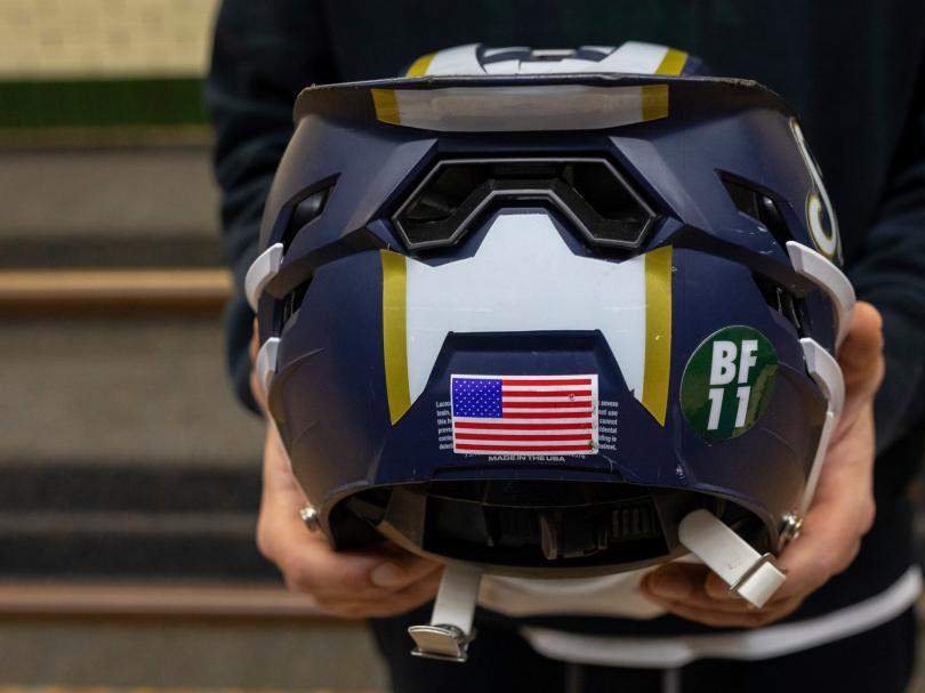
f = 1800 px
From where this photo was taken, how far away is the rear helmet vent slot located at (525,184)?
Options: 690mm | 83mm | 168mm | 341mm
690mm

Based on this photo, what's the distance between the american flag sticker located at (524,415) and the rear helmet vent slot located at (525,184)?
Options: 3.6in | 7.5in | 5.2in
3.6in

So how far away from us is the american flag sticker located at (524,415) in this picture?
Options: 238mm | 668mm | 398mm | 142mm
668mm

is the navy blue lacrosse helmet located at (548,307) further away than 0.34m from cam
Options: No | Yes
Yes

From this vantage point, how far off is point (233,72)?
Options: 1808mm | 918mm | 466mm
918mm

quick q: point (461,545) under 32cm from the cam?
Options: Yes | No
No

